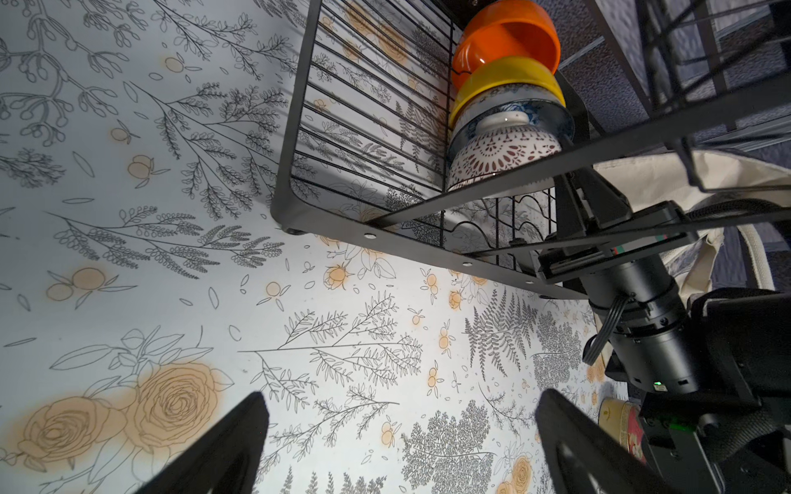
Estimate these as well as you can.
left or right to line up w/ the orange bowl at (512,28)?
right

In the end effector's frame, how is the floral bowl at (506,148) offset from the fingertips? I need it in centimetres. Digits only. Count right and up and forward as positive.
[8.4, 5.3, 16.5]

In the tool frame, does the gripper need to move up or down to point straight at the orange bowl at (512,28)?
up

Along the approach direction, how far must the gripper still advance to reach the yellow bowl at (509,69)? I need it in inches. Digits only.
8.6

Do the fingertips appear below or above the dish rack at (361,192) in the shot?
Below

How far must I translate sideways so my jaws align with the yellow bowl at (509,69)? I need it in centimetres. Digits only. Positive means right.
9.6

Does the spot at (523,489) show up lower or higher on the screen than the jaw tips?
Lower

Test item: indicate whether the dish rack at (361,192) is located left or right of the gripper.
left

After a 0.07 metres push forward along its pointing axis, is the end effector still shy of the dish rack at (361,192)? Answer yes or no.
Yes

